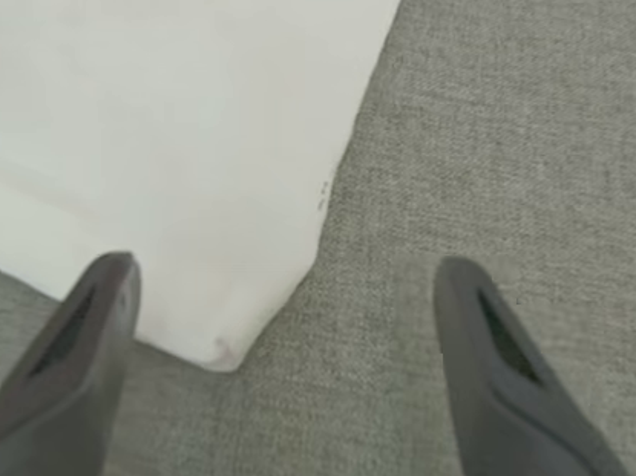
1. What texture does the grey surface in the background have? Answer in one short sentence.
It has a speckled, woven fabric texture.
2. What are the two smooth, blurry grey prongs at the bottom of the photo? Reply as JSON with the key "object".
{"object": "gripper fingers"}
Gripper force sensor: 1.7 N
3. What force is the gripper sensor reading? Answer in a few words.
1.7 N
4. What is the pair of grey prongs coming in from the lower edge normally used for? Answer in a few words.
grasping and holding things
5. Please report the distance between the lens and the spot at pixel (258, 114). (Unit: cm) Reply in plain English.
15 centimeters, roughly.
